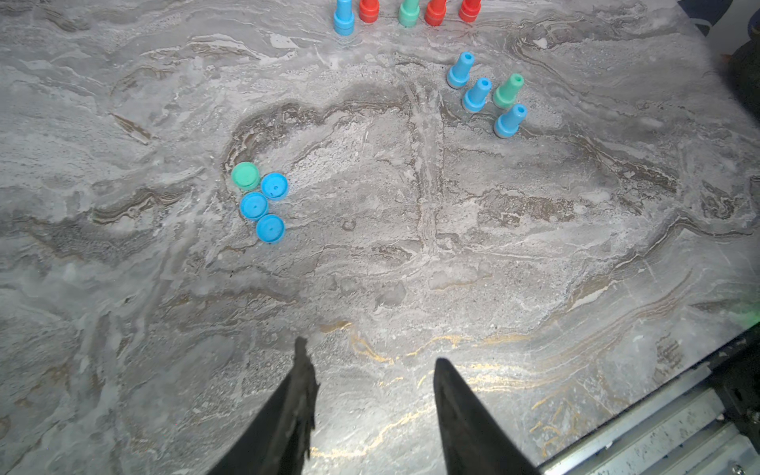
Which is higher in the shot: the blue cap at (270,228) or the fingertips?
In the shot, the blue cap at (270,228) appears higher than the fingertips.
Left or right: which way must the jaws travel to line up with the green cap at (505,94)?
Right!
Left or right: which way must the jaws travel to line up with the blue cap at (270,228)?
Left!
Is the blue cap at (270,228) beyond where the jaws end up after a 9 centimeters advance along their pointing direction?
yes
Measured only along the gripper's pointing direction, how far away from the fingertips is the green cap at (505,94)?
28.8 centimeters or so.
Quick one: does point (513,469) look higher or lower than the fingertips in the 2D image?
Point (513,469) is lower in the 2D image.
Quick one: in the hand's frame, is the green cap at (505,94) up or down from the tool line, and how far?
Move the gripper 7.3 centimeters up.
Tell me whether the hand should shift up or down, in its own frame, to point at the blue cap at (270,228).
Go down.
